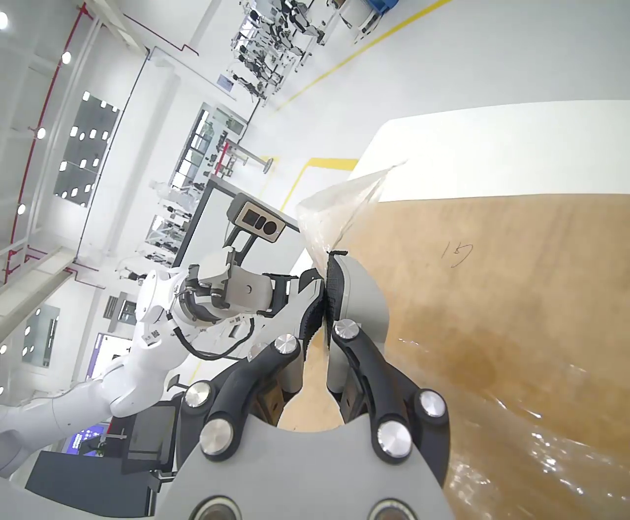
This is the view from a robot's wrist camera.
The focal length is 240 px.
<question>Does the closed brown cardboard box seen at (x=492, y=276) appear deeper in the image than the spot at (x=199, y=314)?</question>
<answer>No.</answer>
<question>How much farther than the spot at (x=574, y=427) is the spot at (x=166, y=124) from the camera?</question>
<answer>4.211 meters more distance.</answer>
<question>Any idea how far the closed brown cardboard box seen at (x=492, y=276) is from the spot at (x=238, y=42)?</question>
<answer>Close to 5.491 meters.</answer>
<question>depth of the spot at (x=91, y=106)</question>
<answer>3.845 meters from the camera.</answer>
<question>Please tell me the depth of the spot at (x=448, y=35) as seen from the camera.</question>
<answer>1.409 meters, roughly.</answer>
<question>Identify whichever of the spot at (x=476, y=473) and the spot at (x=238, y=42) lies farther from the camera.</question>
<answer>I think the spot at (x=238, y=42).</answer>
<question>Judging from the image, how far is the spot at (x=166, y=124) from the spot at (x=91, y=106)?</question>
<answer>About 1.201 meters.</answer>
